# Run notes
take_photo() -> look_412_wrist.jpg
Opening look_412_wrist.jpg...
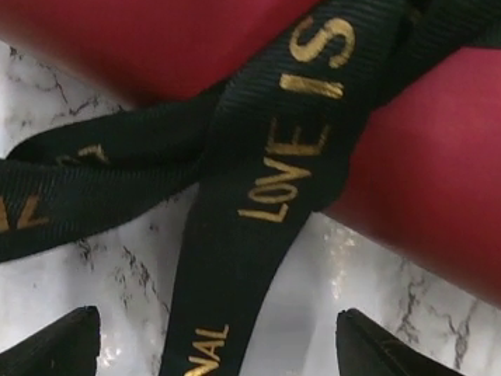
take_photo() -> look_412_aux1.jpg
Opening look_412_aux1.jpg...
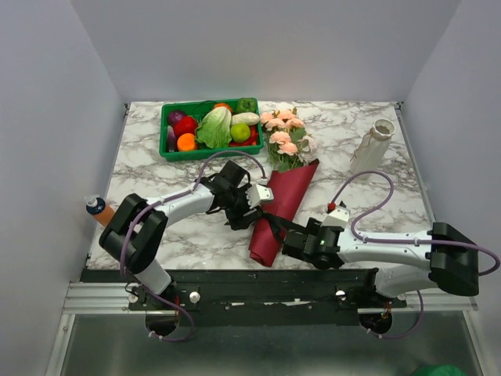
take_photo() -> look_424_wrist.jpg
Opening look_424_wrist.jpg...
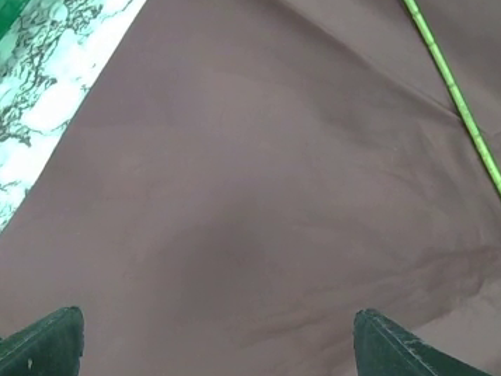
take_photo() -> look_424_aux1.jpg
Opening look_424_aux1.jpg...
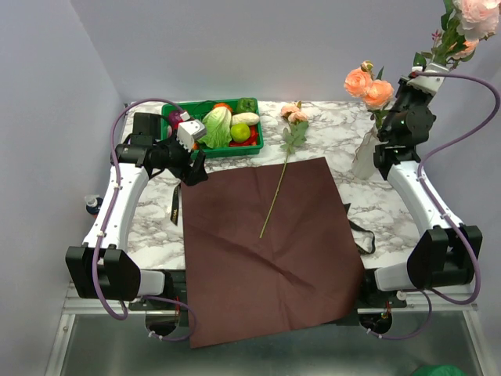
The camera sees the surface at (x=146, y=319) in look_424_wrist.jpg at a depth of 13.3 inches.
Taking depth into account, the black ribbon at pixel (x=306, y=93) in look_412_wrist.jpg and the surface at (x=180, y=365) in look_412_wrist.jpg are 3.8 inches apart.
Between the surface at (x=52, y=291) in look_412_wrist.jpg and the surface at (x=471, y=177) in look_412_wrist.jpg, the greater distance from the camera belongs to the surface at (x=52, y=291) in look_412_wrist.jpg.
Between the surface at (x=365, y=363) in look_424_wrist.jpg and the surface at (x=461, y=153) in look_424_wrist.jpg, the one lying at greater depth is the surface at (x=461, y=153) in look_424_wrist.jpg.
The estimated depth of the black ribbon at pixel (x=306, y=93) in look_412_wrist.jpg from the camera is 3.4 inches.
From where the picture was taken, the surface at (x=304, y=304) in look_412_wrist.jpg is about 6.6 inches away.
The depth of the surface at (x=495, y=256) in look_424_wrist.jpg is 14.7 inches.
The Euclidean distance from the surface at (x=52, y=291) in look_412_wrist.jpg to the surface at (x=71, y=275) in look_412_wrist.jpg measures 0.3 inches.
